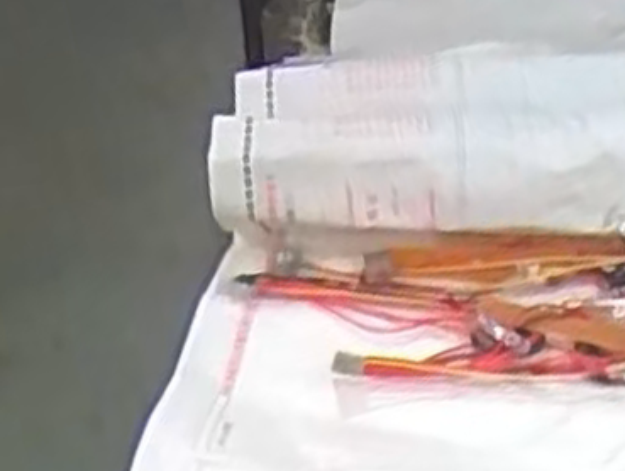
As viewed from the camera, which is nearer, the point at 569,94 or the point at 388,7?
the point at 569,94

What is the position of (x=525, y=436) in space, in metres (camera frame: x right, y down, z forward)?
(0.073, 0.068, 0.430)

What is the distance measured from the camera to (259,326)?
1.570 ft

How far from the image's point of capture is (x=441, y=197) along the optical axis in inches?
19.93

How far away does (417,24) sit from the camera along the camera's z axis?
61.1 centimetres

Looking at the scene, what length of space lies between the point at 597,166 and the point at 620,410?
4.05 inches

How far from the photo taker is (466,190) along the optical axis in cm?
50.3

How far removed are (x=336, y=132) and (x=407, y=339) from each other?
9.0 centimetres

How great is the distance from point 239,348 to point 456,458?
0.091 metres

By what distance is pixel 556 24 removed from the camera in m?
0.584

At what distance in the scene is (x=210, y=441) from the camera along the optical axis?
43.2cm

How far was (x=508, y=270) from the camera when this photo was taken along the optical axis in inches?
19.87

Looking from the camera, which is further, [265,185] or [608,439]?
[265,185]

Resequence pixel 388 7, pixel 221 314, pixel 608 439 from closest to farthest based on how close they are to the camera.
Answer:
pixel 608 439 < pixel 221 314 < pixel 388 7

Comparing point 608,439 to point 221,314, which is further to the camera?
point 221,314

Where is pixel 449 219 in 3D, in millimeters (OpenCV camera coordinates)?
(55, -6, 507)

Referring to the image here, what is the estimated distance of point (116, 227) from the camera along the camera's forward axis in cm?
212.0

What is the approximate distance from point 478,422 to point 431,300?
7.2 centimetres

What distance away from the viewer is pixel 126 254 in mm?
2140

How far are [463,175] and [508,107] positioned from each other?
3.3 cm

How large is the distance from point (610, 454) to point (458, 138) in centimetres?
14.8

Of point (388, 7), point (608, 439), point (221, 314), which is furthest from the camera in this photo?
point (388, 7)

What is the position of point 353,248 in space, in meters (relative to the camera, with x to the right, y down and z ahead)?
(0.017, 0.005, 0.517)
